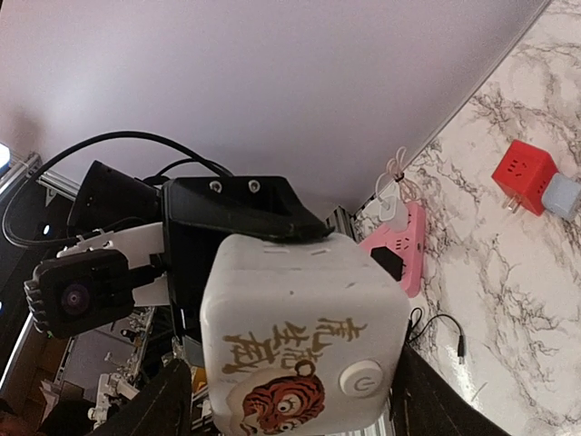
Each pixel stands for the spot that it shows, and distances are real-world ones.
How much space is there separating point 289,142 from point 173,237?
48.4cm

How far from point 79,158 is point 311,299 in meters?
0.742

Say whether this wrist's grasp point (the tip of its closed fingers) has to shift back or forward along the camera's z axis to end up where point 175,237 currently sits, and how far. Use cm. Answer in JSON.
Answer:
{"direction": "forward", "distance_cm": 6.1}

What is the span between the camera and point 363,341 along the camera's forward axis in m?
0.077

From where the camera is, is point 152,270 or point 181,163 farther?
point 181,163

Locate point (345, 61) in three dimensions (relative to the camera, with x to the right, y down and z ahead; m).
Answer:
(0.111, -0.276, 0.508)

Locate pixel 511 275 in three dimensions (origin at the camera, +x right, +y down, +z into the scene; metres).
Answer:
(0.269, 0.070, 0.297)

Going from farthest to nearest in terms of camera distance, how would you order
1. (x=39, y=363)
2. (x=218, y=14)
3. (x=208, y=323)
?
1. (x=39, y=363)
2. (x=218, y=14)
3. (x=208, y=323)

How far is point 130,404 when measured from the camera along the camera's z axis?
6.5 cm

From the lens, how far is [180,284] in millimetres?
159

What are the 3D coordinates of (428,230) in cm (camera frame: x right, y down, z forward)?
(22.6, 2.3, 45.4)

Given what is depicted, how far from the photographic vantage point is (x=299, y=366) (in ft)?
0.250

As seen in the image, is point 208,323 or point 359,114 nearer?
point 208,323

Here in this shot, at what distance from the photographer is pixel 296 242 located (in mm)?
106

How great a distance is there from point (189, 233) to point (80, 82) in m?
0.576

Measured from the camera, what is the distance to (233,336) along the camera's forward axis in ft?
0.238

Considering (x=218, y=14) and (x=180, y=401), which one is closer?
(x=180, y=401)

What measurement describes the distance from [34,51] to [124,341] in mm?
3712

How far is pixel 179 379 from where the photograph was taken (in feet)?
0.277

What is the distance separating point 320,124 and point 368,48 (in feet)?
0.571

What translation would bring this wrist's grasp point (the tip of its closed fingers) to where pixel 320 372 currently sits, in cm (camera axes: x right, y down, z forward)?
(0.9, -0.9, -1.6)

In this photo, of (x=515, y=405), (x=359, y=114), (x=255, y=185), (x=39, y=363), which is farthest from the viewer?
(x=39, y=363)

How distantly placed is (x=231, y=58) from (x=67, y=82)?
35.6cm

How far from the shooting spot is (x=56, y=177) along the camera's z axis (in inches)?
25.20

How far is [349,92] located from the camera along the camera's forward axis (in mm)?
543

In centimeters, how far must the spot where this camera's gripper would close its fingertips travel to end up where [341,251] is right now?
4.5

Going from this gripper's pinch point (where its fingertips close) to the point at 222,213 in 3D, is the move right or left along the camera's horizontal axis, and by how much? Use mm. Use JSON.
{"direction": "left", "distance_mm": 25}
